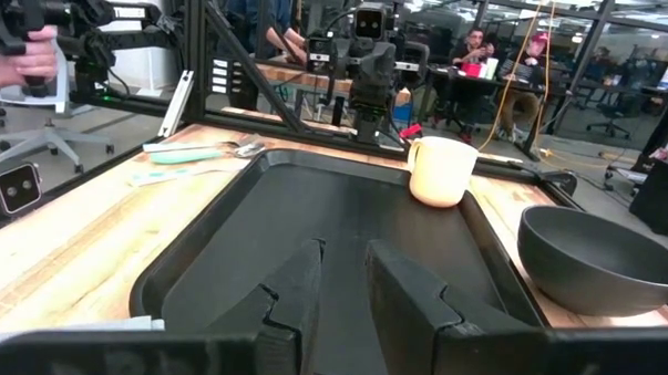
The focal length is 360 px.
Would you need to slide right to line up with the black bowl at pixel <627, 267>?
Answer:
yep
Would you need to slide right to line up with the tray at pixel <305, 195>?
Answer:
nope
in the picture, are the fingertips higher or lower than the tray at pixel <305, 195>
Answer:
The fingertips are lower in the picture.
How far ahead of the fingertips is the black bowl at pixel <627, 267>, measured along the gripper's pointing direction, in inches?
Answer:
Close to 9.8 in.
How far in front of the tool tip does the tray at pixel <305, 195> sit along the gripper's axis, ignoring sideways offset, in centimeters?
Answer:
Roughly 40.2 cm.
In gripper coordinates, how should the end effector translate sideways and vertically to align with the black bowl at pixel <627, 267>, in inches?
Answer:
It's 13.2 in right and 6.2 in down.
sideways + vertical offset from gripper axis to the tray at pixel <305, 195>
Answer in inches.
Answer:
You'd move 1.2 in left and 5.0 in down.
